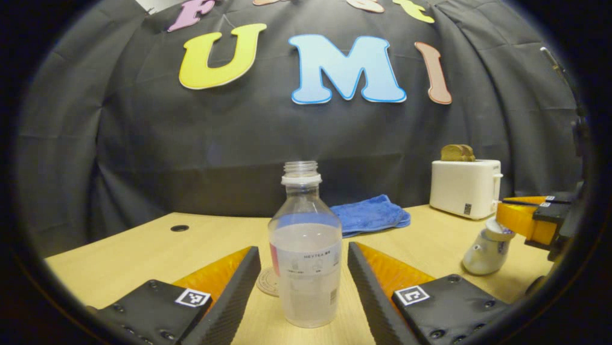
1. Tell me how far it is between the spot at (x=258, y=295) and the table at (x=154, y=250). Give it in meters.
~0.277 meters
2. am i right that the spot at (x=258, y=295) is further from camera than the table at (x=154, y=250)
no
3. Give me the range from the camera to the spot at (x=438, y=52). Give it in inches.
~19.2 inches
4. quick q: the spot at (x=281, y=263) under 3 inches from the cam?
no
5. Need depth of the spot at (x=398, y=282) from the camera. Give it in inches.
~3.3 inches
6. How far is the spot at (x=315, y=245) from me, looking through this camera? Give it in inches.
~5.3 inches
